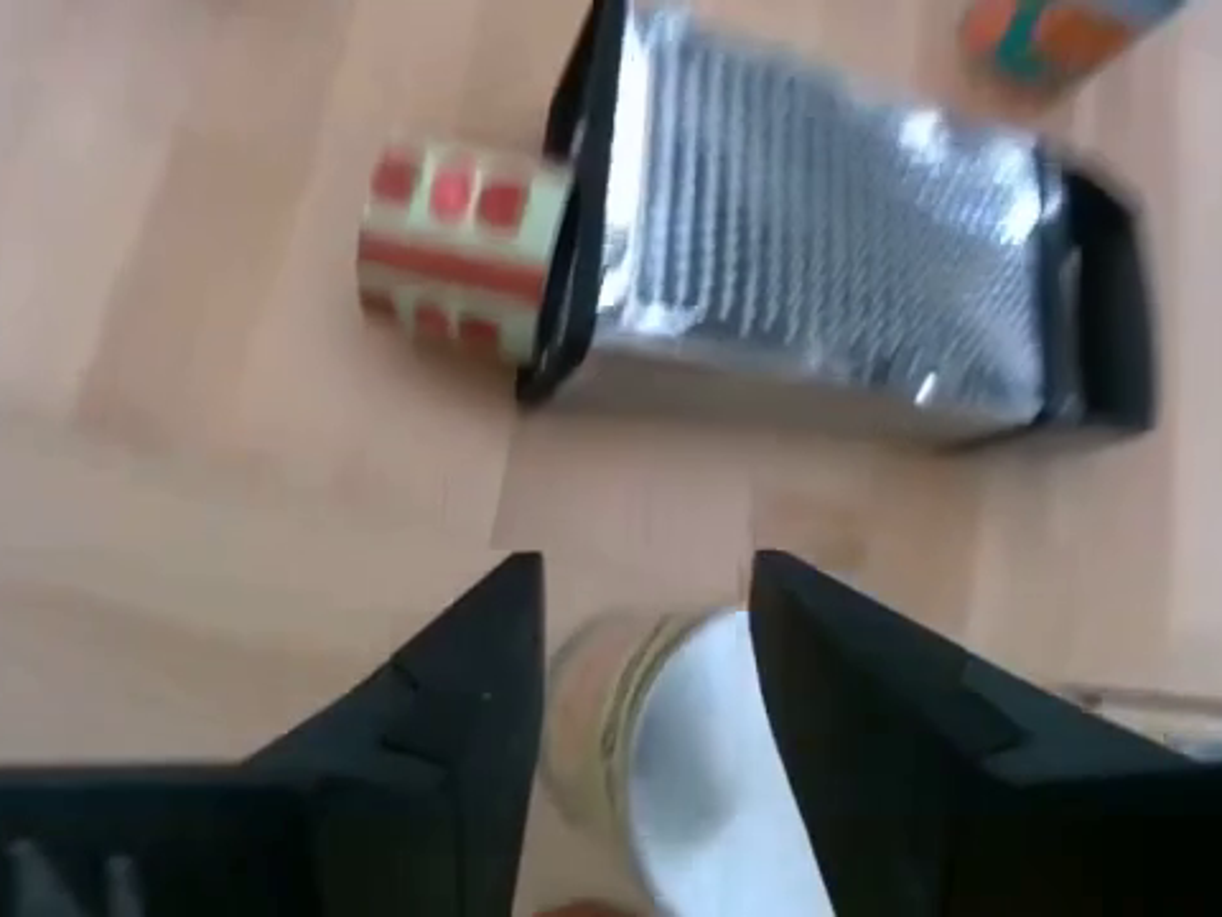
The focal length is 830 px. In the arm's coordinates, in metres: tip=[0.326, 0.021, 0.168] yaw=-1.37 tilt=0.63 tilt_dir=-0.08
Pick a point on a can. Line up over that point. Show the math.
Can: pixel (1045, 39)
Where the gripper would land: (495, 636)
Gap right in the picture ~ 0.220 m
Gap up in the picture ~ 0.245 m
Picture right, in the arm's axes = (cos(yaw), sin(yaw)) = (cos(-1.37), sin(-1.37)) = (0.199, -0.980)
Picture up, in the arm's axes = (-sin(yaw), cos(yaw)) = (0.980, 0.199)
Move = gap right * picture right + gap up * picture up = 0.220 * (0.199, -0.980) + 0.245 * (0.980, 0.199) = (0.284, -0.167) m
Goal = tip + move = (0.326, 0.021) + (0.284, -0.167) = (0.610, -0.146) m
Length of the move = sqrt(0.284**2 + (-0.167)**2) = 0.329 m
Lined up before the move (within 0.02 m)? 0.329 >= 0.02, so no
